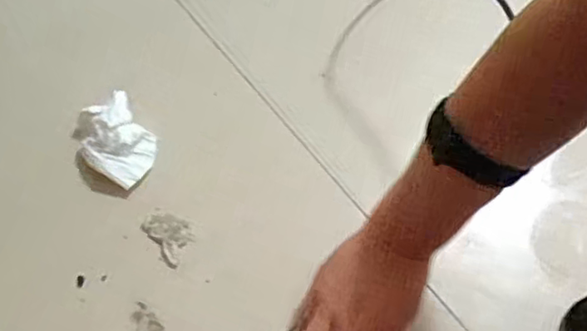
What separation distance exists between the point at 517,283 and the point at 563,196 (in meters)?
0.102

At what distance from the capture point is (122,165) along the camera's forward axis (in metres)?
0.570

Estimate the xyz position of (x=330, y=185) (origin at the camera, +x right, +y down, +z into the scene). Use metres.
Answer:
(0.036, 0.020, 0.589)

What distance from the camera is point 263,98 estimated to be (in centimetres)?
61.5

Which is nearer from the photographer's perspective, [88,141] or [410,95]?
[88,141]

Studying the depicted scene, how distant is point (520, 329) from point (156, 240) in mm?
323

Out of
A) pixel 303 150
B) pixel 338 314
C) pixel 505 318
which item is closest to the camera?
pixel 338 314

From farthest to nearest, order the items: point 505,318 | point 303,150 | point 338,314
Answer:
point 303,150
point 505,318
point 338,314

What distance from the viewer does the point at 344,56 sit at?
2.083 ft

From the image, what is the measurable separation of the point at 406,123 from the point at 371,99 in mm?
44

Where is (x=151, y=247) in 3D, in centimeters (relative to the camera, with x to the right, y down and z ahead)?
(-12.8, 7.4, 55.1)

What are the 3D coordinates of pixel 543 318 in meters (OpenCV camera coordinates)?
(0.211, 0.129, 0.516)

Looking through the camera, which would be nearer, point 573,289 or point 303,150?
point 573,289

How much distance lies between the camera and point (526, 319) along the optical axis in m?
0.517

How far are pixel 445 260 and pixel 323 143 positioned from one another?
164 mm

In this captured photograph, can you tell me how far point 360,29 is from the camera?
635 mm

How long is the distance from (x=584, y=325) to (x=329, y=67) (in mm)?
337

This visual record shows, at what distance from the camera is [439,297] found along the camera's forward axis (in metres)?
0.526

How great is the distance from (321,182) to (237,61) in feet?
0.531

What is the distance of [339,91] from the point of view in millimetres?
632

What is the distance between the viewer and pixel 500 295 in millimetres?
526

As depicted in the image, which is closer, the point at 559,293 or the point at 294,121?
the point at 559,293

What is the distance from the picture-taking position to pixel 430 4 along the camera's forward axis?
2.064 feet
